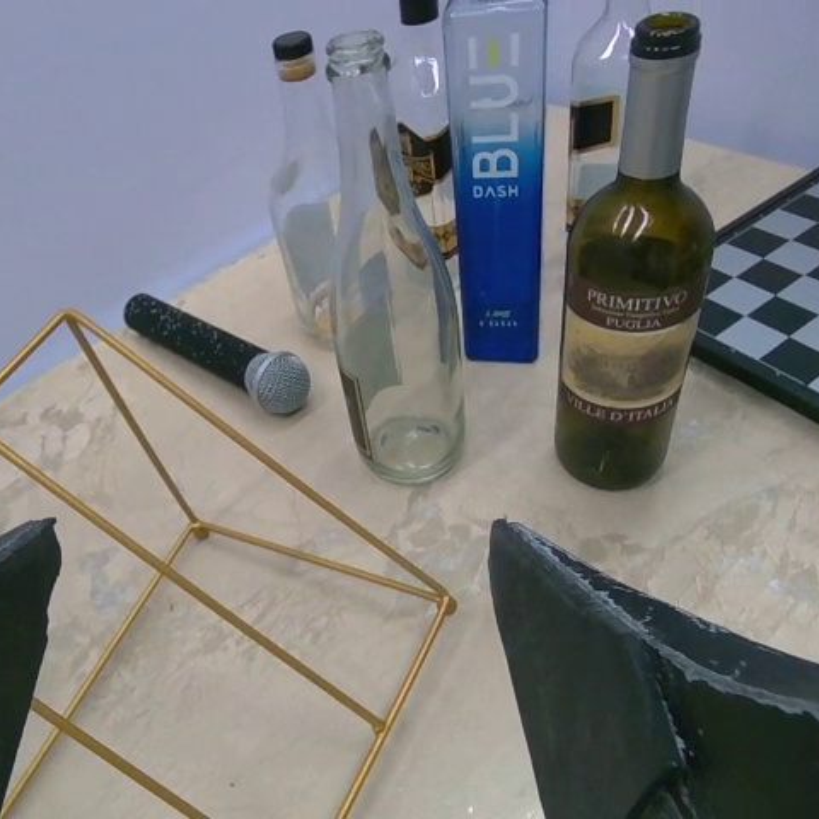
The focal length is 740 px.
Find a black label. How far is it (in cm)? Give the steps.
Position in the image: (424, 149)
Opposite edges: (425, 137), (425, 193)
Size in pixels = 193 - 137 = 56 px
Actual size ≈ 4.5 cm
Depth = focal length × actual size / size in pixels = 740 × 4.5 / 56 = 59.5 cm
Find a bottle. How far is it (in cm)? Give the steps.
Position in the image: (644, 234)
Opposite edges: (572, 234), (710, 266)
Size in pixels = √((710 - 572)² + (266 - 234)²) = 142 px
Actual size ≈ 7.1 cm
Depth = focal length × actual size / size in pixels = 740 × 7.1 / 142 = 37.0 cm
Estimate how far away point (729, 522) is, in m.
0.466
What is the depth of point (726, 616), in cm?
42.4
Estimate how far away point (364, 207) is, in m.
0.399
